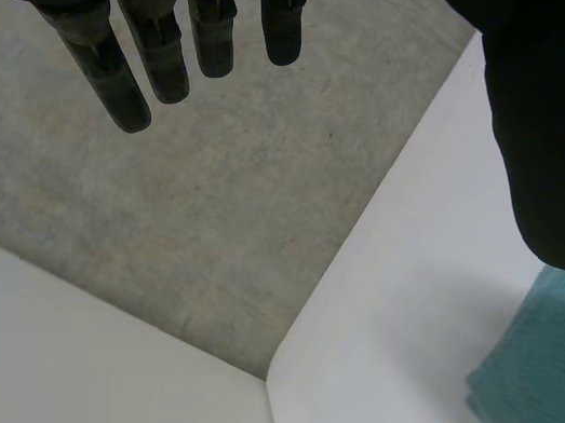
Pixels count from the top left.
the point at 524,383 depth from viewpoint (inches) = 9.2
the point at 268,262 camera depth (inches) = 24.1
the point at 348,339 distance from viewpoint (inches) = 17.6
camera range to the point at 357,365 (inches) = 15.9
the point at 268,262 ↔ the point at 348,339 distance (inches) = 7.8
